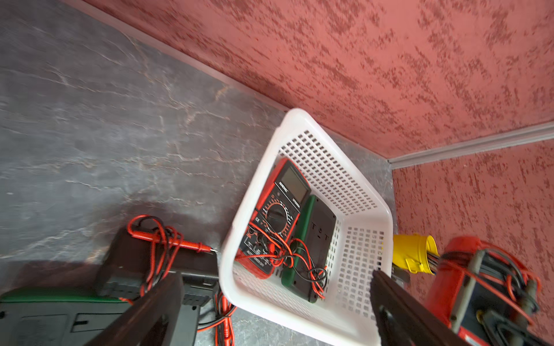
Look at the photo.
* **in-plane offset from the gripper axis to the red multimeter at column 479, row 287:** 9.2 inches to the right, 4.9 inches down
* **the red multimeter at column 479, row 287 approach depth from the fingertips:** 3.1 inches
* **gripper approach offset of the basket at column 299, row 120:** 9.7 inches
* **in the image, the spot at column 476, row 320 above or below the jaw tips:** below
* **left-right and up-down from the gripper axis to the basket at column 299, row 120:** 1.5 inches to the right, 0.7 inches up
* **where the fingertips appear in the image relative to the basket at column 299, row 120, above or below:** below
